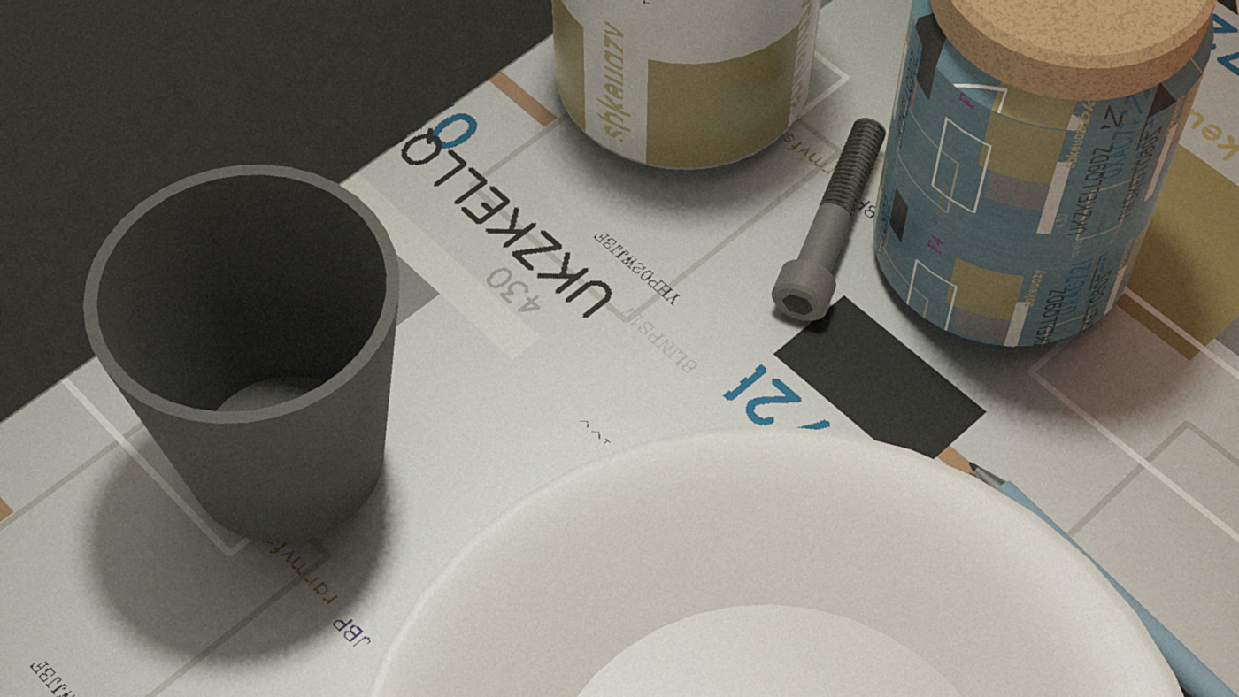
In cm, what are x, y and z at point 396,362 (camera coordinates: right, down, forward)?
(-5.9, 0.4, 54.6)

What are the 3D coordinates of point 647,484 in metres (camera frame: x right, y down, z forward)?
(0.007, 0.033, 0.508)

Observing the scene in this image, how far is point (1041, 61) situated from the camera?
45.5 cm

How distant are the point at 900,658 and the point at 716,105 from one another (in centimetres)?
15.7

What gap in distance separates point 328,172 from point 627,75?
1.879 feet

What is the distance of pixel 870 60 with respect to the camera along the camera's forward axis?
60.3 centimetres

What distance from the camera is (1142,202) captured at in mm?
505

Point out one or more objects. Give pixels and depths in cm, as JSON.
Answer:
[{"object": "bolt", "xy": [829, 227], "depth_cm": 55.5}]

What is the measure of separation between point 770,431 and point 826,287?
51mm

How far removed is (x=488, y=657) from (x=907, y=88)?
0.169 meters

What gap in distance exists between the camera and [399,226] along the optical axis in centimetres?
57.0

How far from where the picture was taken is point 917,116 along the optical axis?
497mm

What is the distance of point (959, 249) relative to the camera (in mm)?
515

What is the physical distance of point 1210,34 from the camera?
1.579ft

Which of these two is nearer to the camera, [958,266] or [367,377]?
[367,377]

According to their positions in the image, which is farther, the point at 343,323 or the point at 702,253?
the point at 702,253

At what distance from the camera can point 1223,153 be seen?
585 millimetres

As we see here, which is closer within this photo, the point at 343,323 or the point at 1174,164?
the point at 343,323
